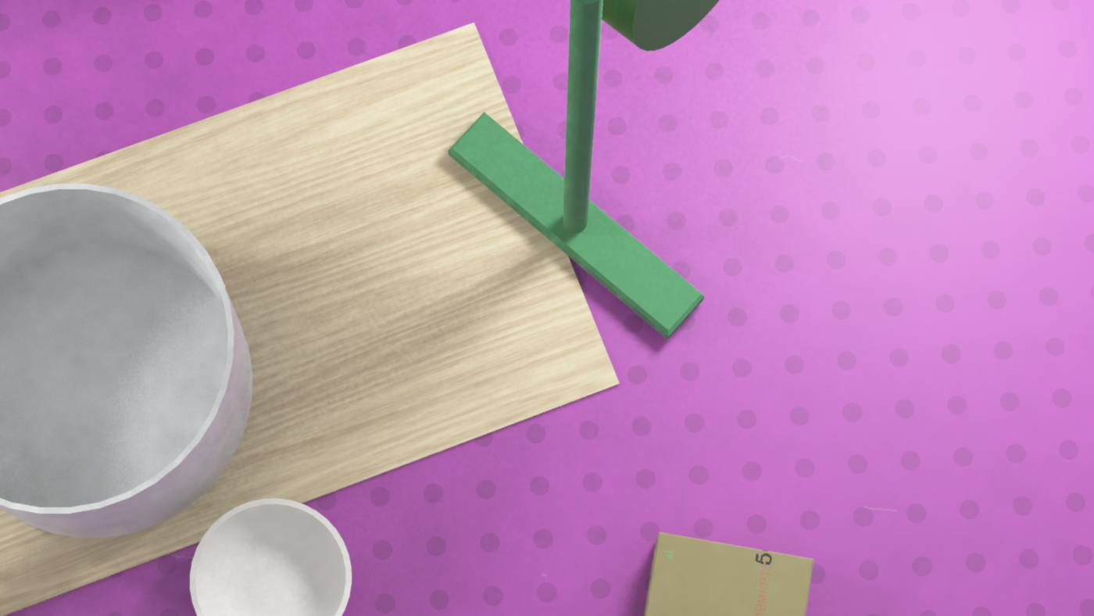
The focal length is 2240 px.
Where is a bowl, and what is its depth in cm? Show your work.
Position in the image: (271, 564)
Edge pixels: (194, 556), (348, 556)
Size in the image = 348 - 194 = 154 px
Real size ≈ 8.0 cm
Depth = focal length * real size / size in the image = 2240 * 8.0 / 154 = 116.4 cm
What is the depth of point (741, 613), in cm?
115.3
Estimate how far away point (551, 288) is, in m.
1.224
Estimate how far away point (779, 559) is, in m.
1.160
